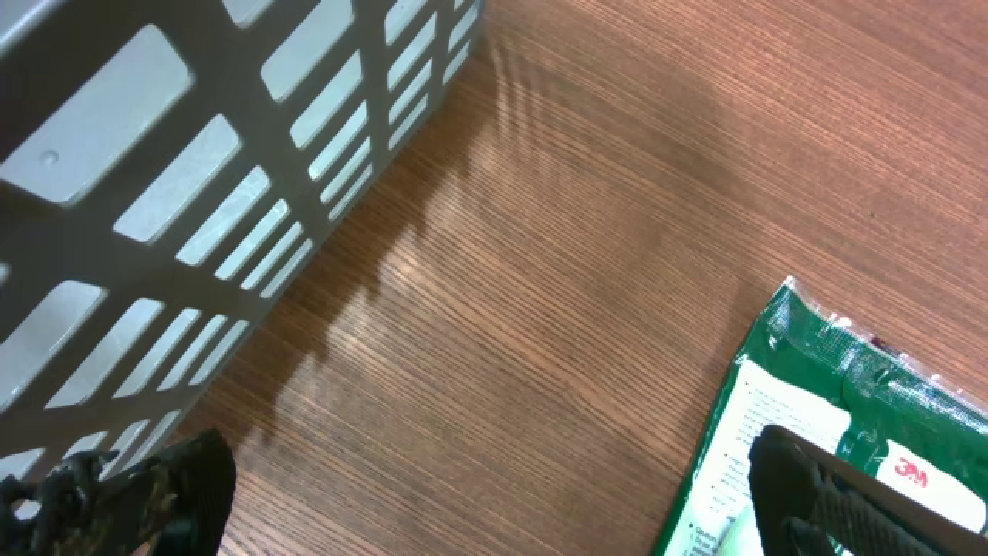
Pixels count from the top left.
The gripper's remaining advance to be level with the green packet is 11.8 cm.
The left/right displacement of the green packet relative to the tool tip is 15.1 cm to the right.
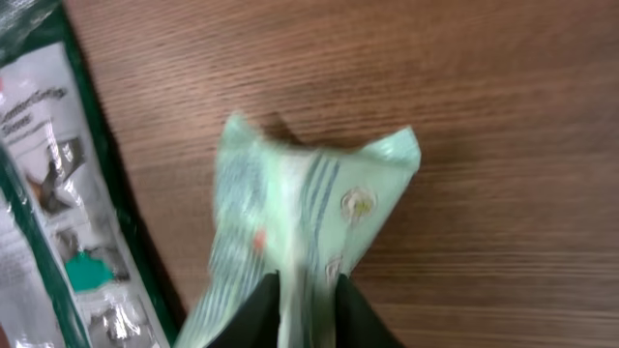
The gripper's remaining advance to be level with the green packet at (82,300) is 6.1 cm.
The left/right displacement of the green packet at (82,300) relative to the tool tip is 13.0 cm to the left.
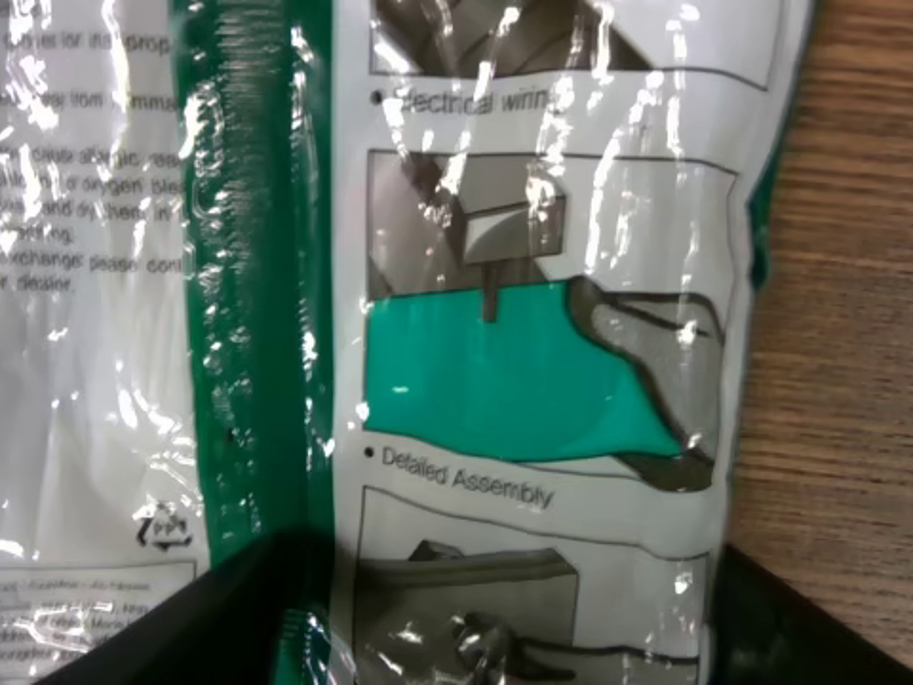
The gripper's remaining advance to be level with the green packet is 0.6 cm.
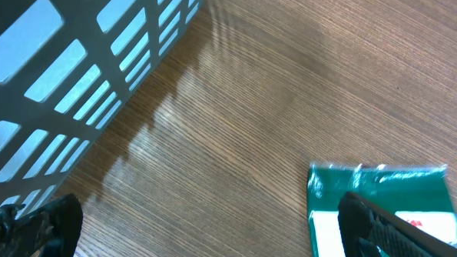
The gripper's remaining advance to be level with the green packet is 11.5 cm.
